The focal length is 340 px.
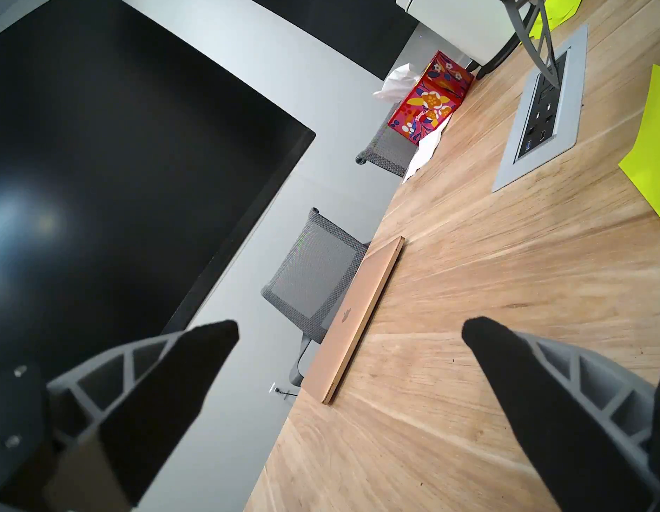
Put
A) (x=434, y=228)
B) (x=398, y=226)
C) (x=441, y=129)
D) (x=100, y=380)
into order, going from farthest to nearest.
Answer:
(x=441, y=129) > (x=398, y=226) > (x=434, y=228) > (x=100, y=380)

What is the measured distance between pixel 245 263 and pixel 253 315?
0.368m

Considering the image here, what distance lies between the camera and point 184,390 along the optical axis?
8.7 cm

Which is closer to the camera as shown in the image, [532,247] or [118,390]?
[118,390]

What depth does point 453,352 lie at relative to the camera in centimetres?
29.7

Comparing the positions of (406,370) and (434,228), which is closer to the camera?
(406,370)

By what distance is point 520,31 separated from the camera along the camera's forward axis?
17.3 centimetres

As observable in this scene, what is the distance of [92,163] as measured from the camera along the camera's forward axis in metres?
0.291

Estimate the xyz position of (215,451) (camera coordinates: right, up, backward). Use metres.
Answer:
(-0.758, -1.280, -2.178)

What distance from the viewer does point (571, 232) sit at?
232 millimetres

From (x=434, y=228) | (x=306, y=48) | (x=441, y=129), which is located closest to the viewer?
(x=434, y=228)

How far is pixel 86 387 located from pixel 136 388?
1.1 centimetres

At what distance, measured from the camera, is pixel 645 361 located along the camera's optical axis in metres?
0.136

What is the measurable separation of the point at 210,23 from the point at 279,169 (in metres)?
2.495

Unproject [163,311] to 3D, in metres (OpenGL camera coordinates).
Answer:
(-0.137, -0.046, -0.279)

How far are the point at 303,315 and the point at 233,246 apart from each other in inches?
44.78

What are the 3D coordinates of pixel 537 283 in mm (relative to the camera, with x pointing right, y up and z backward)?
(155, -22, -241)

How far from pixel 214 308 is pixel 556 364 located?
96.53 inches

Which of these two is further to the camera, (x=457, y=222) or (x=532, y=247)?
(x=457, y=222)

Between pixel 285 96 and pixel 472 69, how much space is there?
6.299 ft

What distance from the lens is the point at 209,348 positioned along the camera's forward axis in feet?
0.319

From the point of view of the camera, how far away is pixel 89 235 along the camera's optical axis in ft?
0.898

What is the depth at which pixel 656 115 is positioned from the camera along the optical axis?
165mm
